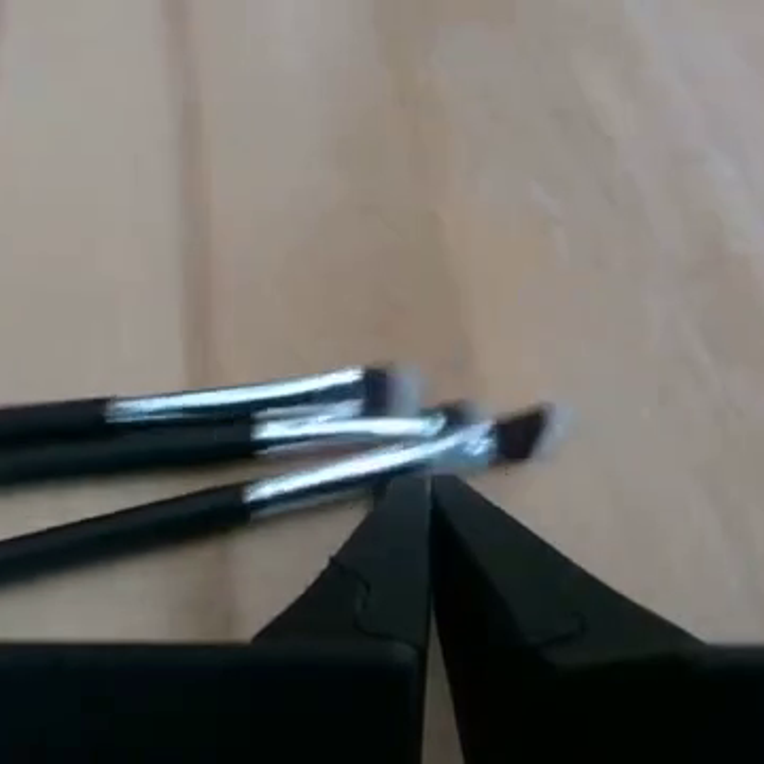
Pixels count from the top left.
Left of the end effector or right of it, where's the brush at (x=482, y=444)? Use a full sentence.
With the gripper as reference, the brush at (x=482, y=444) sits to the right.
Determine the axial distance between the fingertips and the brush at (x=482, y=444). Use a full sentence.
The gripper's remaining advance to be level with the brush at (x=482, y=444) is 0.4in.
